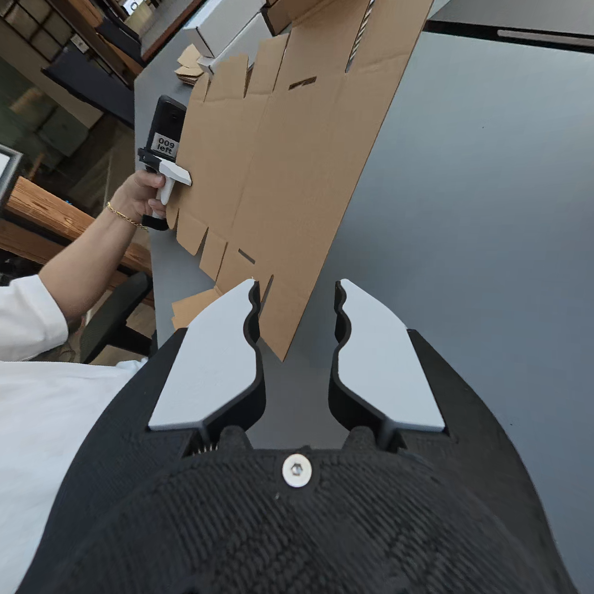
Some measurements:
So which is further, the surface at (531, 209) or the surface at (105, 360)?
the surface at (105, 360)
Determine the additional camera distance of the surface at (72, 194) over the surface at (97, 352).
approximately 348.3 centimeters
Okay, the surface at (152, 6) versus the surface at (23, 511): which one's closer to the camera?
the surface at (23, 511)
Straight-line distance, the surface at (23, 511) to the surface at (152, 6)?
approximately 794.0 centimeters
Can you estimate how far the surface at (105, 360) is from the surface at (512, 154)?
approximately 225.5 centimeters
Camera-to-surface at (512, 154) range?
approximately 23.1 centimeters
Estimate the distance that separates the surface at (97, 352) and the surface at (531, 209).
approximately 73.0 centimeters
